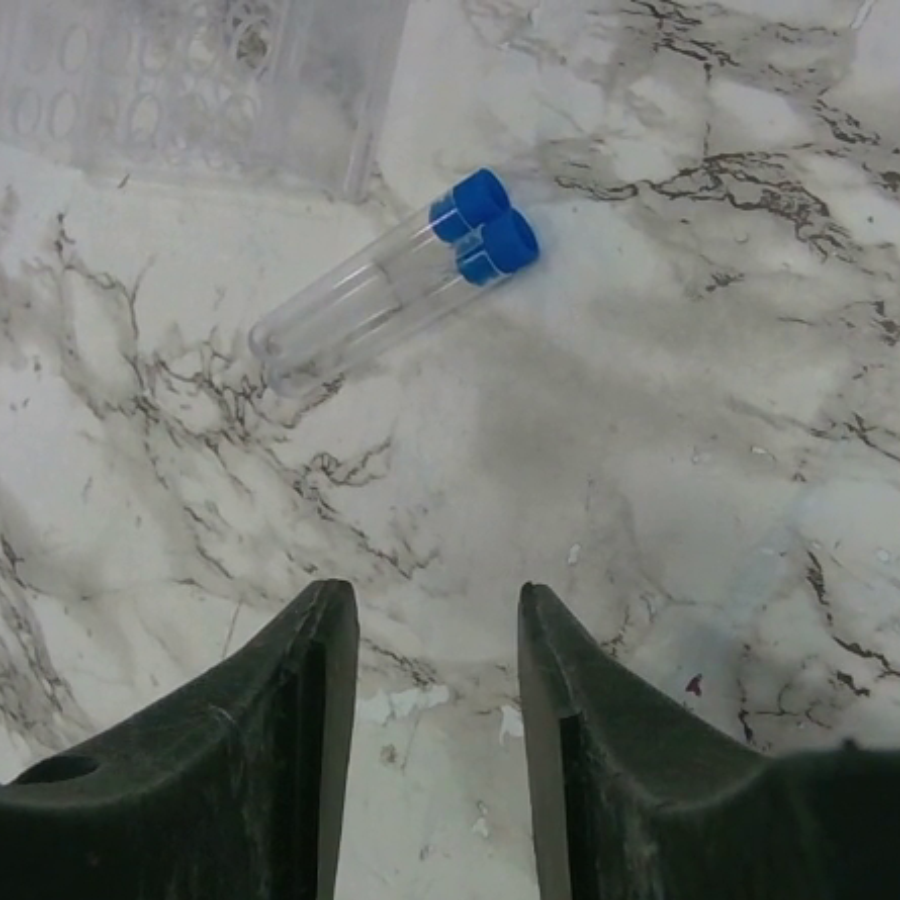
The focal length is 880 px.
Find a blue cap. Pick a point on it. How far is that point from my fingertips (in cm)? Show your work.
Where the fingertips would meet: pixel (434, 602), depth ~ 14.9 cm
Blue cap: pixel (476, 201), depth ~ 20.3 cm
Forward = object depth - fingertip depth = 20.3 - 14.9 = 5.4 cm
Right of the fingertips ~ 0.8 cm
Down from the fingertips ~ -8.6 cm
Straight-line distance = sqrt(forward**2 + right**2 + down**2) = sqrt(5.4**2 + 0.8**2 + (-8.6)**2) = 10.2 cm
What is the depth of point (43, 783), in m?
0.07
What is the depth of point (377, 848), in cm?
22.9
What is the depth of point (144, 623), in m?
0.28
